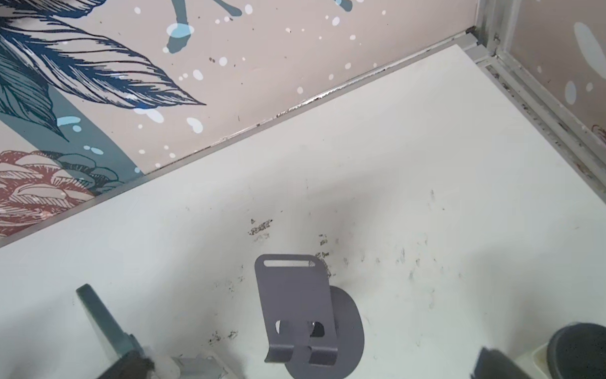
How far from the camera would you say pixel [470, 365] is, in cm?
28.6
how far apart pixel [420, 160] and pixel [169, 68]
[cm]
33.7
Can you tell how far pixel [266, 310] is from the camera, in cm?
27.7
